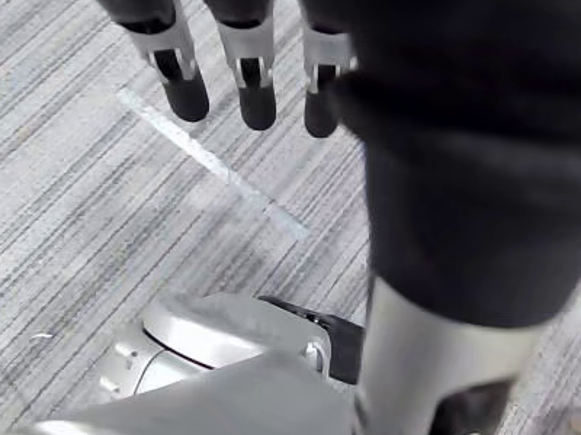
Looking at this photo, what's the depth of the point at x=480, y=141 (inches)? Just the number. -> 2.4
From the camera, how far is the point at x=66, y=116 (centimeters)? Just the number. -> 58.1
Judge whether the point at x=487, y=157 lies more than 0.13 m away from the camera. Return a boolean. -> False
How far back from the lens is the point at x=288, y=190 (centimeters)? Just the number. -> 58.1
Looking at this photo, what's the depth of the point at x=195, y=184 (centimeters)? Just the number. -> 57.4
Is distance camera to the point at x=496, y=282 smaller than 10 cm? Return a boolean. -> True
